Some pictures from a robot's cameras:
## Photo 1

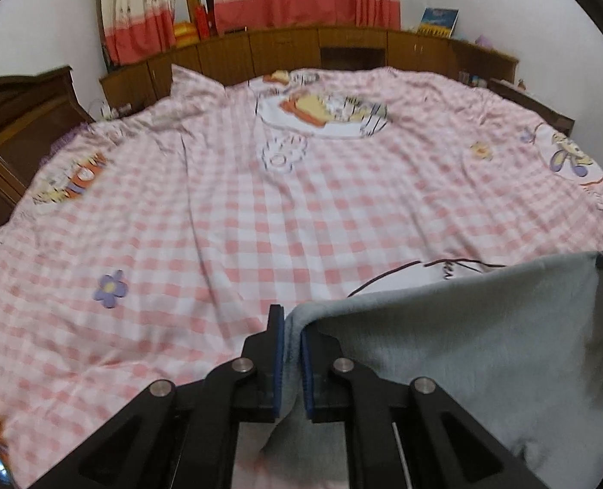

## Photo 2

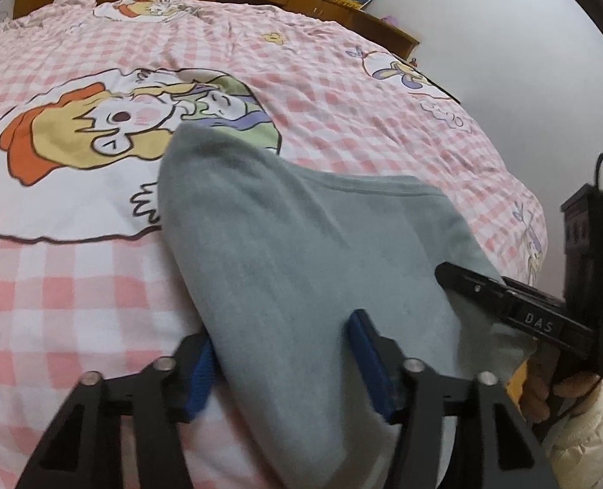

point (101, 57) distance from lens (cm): 21.5
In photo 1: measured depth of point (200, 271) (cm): 28.0
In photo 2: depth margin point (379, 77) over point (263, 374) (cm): 44.0
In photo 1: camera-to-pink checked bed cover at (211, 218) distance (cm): 32.2
